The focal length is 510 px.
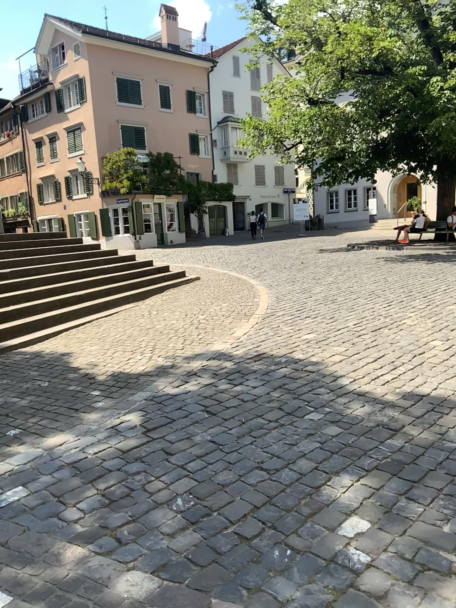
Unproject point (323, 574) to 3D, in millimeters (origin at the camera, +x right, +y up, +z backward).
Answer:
(390, -1131, -2107)

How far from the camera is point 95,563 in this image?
2.24 meters

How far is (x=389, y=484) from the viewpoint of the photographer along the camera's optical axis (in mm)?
2746

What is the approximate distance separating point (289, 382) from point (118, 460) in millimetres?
1750

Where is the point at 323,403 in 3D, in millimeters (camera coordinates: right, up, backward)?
(721, -779, -3893)

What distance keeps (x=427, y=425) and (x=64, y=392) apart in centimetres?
303

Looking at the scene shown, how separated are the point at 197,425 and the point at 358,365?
179 cm

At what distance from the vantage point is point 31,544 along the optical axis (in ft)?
7.84

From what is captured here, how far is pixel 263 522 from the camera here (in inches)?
97.4

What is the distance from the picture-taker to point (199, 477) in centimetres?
293

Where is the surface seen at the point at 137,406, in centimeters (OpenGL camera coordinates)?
(-74, -84, -410)

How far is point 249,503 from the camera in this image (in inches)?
104

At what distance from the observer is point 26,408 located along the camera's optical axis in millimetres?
4207

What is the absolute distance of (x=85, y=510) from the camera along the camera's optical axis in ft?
8.68

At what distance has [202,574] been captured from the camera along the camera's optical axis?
7.01 ft

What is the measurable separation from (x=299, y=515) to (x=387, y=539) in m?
0.43

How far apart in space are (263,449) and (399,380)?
5.28 feet
